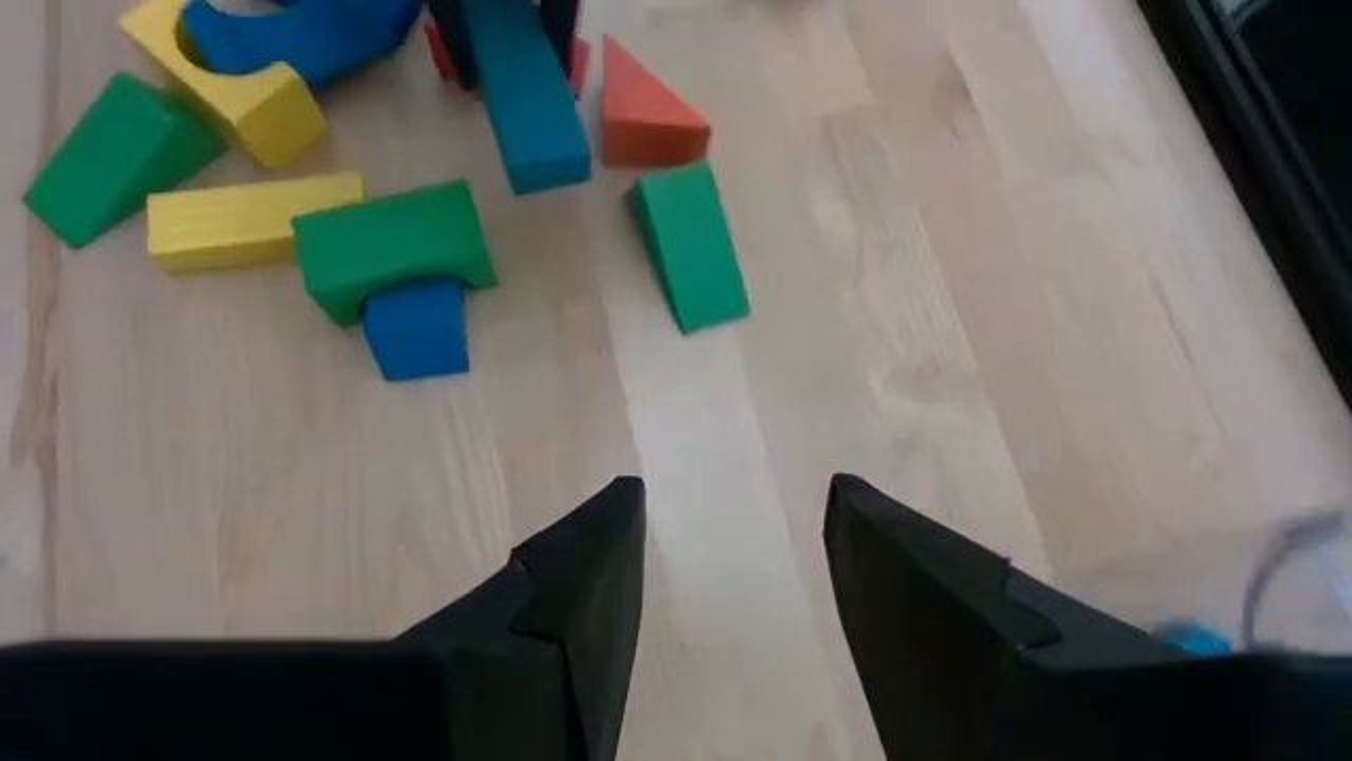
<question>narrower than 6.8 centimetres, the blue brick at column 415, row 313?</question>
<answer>Yes.</answer>
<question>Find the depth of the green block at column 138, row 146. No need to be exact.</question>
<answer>24 centimetres.</answer>
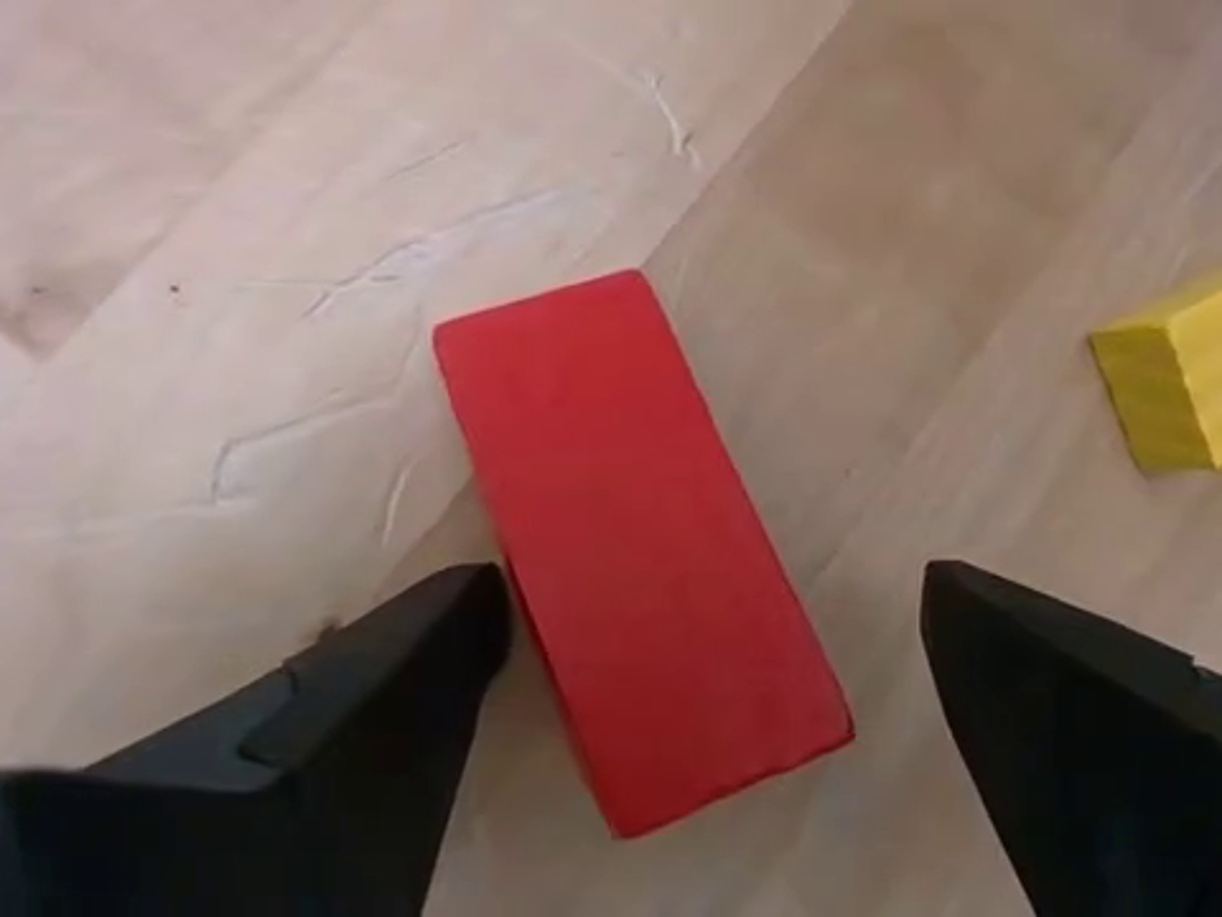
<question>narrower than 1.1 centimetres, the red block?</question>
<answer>No.</answer>
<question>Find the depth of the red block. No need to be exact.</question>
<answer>8 centimetres.</answer>
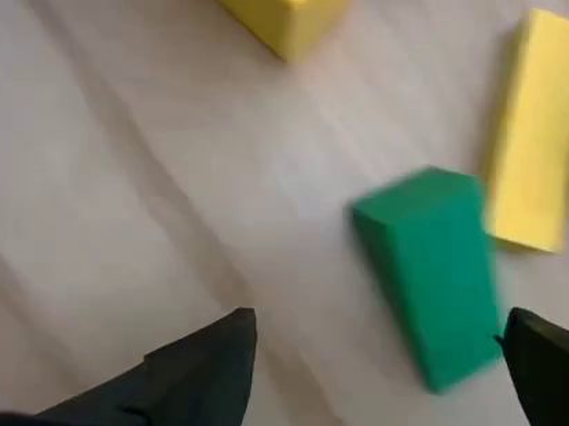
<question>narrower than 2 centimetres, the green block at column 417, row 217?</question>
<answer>No.</answer>
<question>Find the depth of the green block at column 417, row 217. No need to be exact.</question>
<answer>11 centimetres.</answer>
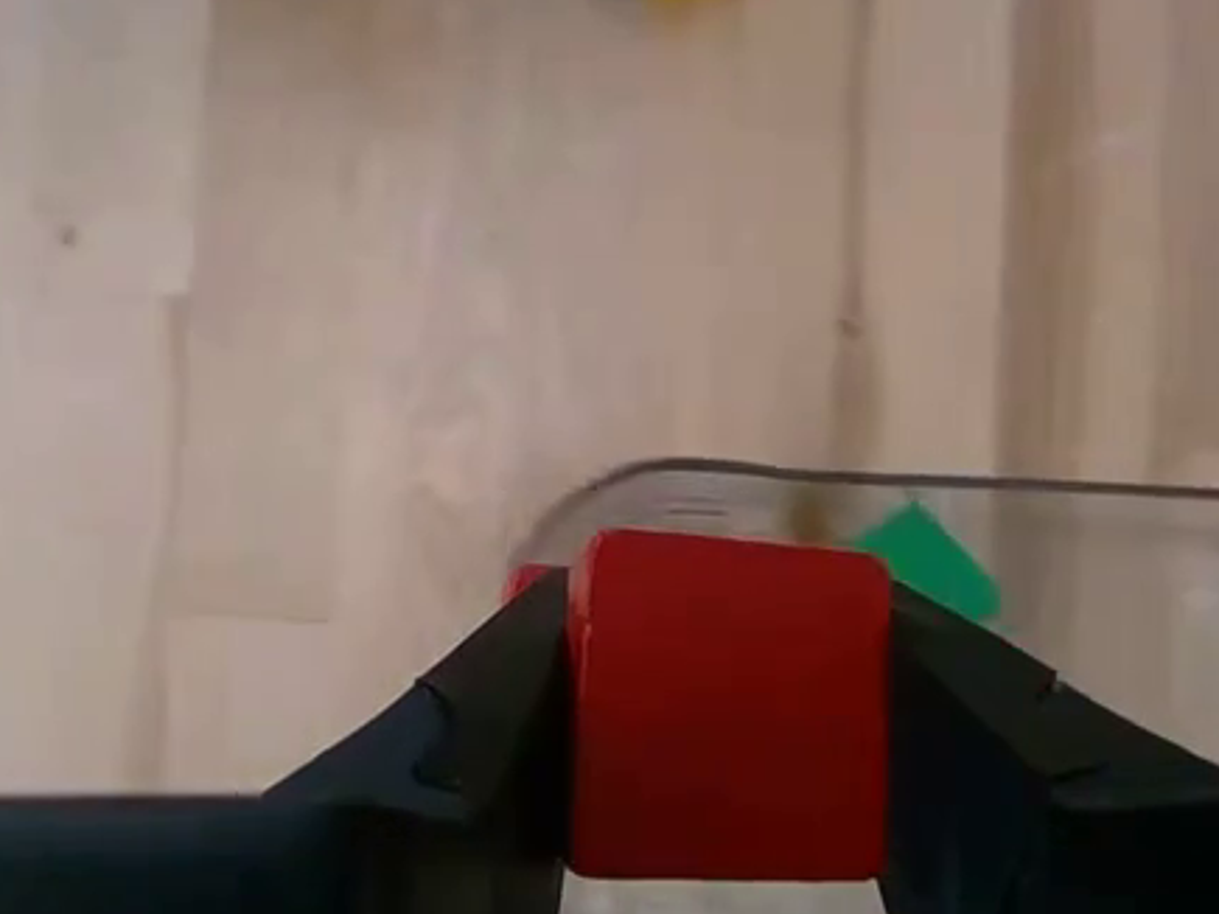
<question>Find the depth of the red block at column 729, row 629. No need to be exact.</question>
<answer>8 centimetres.</answer>
